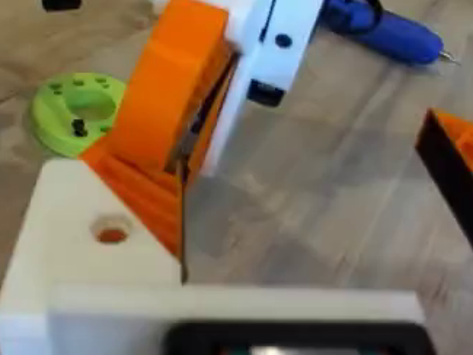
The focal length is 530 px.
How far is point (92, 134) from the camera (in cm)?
38.8
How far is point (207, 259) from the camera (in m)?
0.34
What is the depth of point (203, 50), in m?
0.16
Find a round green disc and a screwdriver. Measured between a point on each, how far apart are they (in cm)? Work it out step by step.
Round green disc: pixel (76, 101), depth ≈ 42.0 cm
Screwdriver: pixel (393, 35), depth ≈ 60.4 cm
Offset in the image plane ≈ 33.5 cm
Depth offset = 60.4 - 42.0 = 18.4 cm
Straight-line distance = √(offset in the image plane² + depth offset²) = √(33.5² + 18.4²) = 38.2 cm
